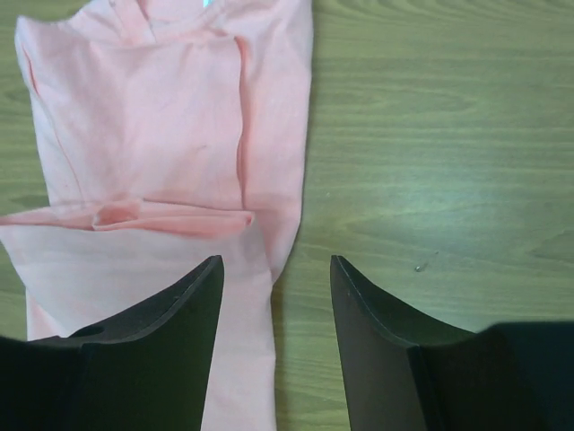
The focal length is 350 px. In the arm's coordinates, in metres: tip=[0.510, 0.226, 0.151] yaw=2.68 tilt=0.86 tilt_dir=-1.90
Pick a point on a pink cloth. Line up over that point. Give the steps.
Pink cloth: at (170, 103)
Spot straight below the gripper: (307, 239)
Error right in the image: about -0.102 m
Error up in the image: about 0.106 m
Image right, in the arm's axes = (cos(yaw), sin(yaw)) = (cos(2.68), sin(2.68)) = (-0.895, 0.445)
Image up, in the arm's axes = (-sin(yaw), cos(yaw)) = (-0.445, -0.895)
Move = error right * image right + error up * image up = -0.102 * (-0.895, 0.445) + 0.106 * (-0.445, -0.895) = (0.044, -0.140) m
New position = tip + move = (0.510, 0.226) + (0.044, -0.140) = (0.554, 0.086) m
Distance to move = sqrt(0.044^2 + (-0.140)^2) = 0.147 m
Already lined up (within 0.02 m)? 0.147 >= 0.02, so no
